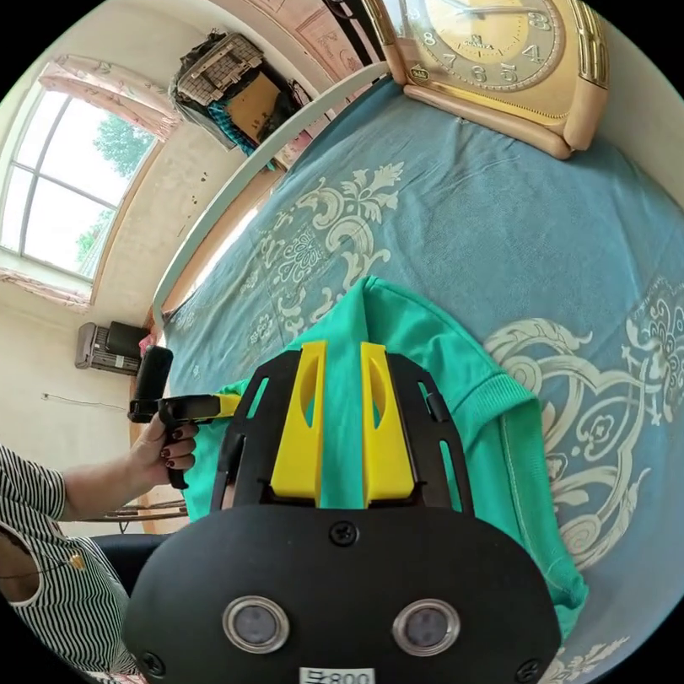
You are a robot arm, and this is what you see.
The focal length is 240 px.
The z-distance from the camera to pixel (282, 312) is 36.5 centimeters.
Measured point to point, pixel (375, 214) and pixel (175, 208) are 298.0 centimeters apart.
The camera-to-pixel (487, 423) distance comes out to 16.7 centimeters.
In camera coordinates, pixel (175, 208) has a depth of 207.6 centimeters.
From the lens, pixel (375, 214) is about 30.5 centimeters away.
